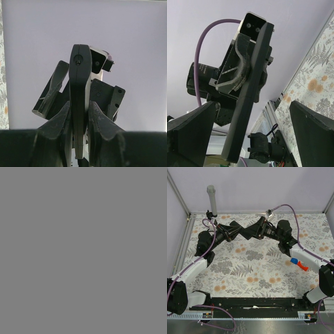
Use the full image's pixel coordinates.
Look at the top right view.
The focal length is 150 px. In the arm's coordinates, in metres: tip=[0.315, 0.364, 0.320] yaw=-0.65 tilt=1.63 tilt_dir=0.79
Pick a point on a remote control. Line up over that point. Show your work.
Remote control: pixel (246, 93)
Where the gripper would land: (252, 103)
Error right in the image ≈ 0.011 m (measured in the arm's xy plane; from this camera angle, the point appears left of the landing spot)
Error up in the image ≈ -0.001 m
Image right, in the arm's axes = (cos(yaw), sin(yaw)) = (cos(-0.65), sin(-0.65)) = (0.796, -0.605)
Image up, in the arm's axes = (-sin(yaw), cos(yaw)) = (0.605, 0.796)
Move = error right × image right + error up × image up = 0.011 × (0.796, -0.605) + (-0.001) × (0.605, 0.796) = (0.008, -0.007) m
Goal = tip + move = (0.315, 0.364) + (0.008, -0.007) = (0.323, 0.357) m
Length of the move = √(0.008² + (-0.007)²) = 0.011 m
Lined up before moving (within 0.02 m)? 0.011 < 0.02, so yes
